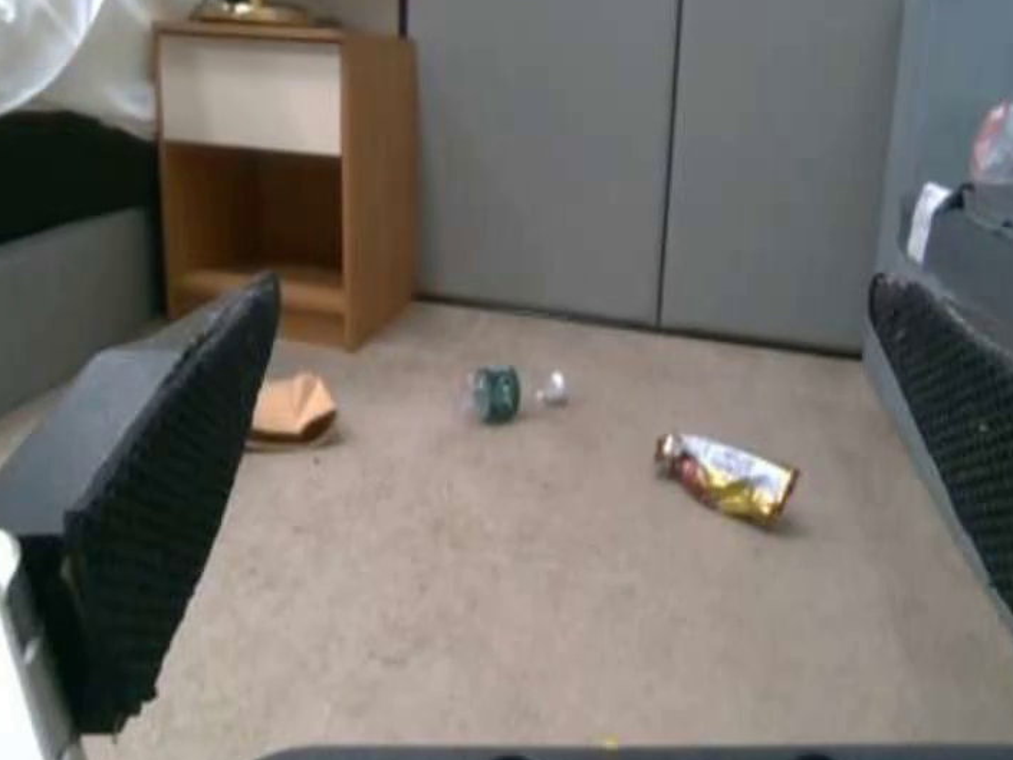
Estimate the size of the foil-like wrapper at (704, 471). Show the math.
Actual span ≈ 18.5 cm
Endpoints: (656, 456), (786, 499)
Span in the image = √((786 - 656)² + (499 - 456)²) = 137 px
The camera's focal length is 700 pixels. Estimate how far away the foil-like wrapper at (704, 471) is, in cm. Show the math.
Distance = focal length · actual span / span in the image = 700 · 18.5 / 137 = 94.5 cm
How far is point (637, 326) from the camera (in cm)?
154.9
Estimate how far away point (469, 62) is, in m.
1.506
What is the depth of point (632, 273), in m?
1.525
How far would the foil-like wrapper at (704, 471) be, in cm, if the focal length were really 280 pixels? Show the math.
Distance = focal length · actual span / span in the image = 280 · 18.5 / 137 = 37.8 cm
